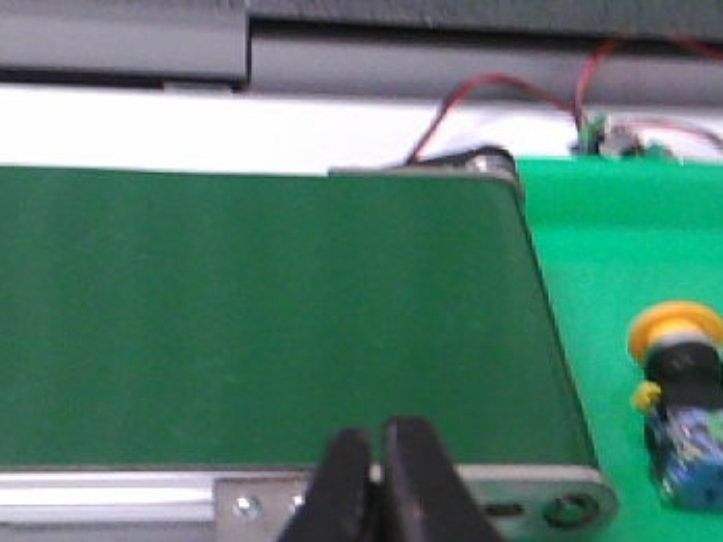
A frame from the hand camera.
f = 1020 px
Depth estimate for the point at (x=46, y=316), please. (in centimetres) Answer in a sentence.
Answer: The point at (x=46, y=316) sits about 33.2 centimeters away.
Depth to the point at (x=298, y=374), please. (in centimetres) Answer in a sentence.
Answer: I'd say 32.0 centimeters.
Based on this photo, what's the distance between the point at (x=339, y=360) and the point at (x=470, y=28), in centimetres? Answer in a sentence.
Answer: My estimate is 29.1 centimeters.
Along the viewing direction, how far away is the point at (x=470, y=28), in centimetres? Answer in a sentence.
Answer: It's roughly 55.8 centimeters from the lens.
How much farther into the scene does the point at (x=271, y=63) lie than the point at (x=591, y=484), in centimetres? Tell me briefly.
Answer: 28.7 centimeters, approximately.
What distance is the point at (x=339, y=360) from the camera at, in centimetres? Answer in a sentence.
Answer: Its depth is about 32.7 centimeters.
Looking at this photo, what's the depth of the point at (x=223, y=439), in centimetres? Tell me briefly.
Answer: Around 29.8 centimeters.
